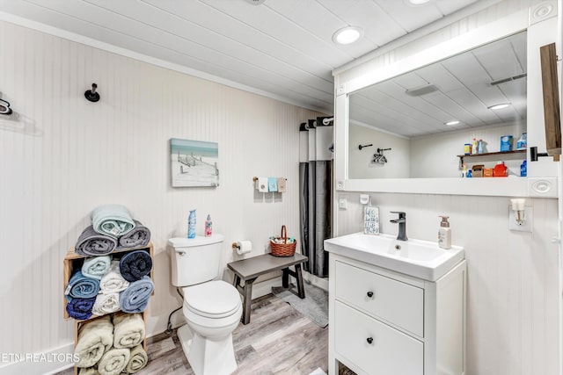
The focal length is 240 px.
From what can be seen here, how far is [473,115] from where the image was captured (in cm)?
137

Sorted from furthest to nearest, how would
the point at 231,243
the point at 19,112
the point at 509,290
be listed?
the point at 231,243, the point at 19,112, the point at 509,290

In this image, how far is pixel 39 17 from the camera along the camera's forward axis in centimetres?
144

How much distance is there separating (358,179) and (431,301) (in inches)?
39.4

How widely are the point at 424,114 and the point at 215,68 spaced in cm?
168

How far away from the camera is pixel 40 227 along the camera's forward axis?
4.97 ft

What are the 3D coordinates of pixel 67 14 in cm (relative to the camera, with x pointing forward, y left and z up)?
(142, 127, 103)

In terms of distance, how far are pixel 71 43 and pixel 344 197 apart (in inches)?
87.8

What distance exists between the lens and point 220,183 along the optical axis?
7.43ft

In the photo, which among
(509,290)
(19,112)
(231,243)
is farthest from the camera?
(231,243)

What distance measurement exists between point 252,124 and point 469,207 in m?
1.94

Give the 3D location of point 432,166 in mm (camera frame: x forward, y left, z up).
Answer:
(1506, -947, 132)

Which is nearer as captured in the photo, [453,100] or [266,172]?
[453,100]

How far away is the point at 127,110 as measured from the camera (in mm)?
1812

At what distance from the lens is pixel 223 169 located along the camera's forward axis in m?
2.28

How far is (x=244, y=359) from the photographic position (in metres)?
1.66

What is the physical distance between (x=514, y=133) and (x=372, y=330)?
1.26 metres

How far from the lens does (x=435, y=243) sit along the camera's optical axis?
4.91 feet

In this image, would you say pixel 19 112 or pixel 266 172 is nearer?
pixel 19 112

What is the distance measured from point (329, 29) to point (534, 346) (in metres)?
2.06

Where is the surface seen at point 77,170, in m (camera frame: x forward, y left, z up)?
(1.63, 1.38, 0.11)

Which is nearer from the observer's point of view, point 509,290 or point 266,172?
point 509,290

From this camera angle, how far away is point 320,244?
2.67 metres
